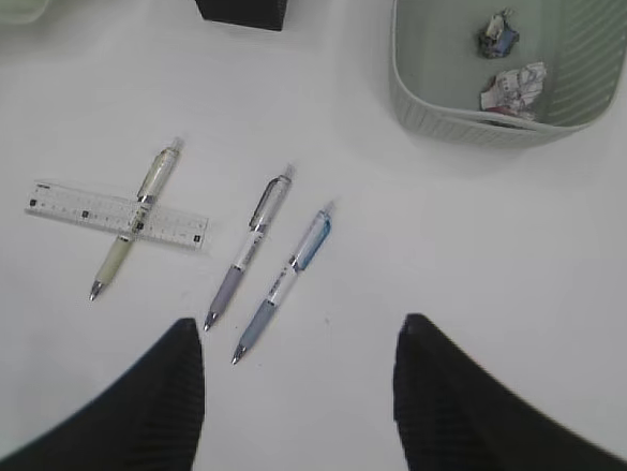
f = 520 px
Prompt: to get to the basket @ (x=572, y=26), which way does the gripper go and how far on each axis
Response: It needs 23.4 cm right, 3.9 cm up and 35.5 cm forward.

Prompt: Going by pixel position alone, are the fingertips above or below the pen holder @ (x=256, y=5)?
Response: In the photo, the fingertips are below the pen holder @ (x=256, y=5).

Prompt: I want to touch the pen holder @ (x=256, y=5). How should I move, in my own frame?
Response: It's 2.5 cm left, 5.5 cm up and 36.6 cm forward.

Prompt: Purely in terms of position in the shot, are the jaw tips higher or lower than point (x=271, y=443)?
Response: The jaw tips are higher in the shot.

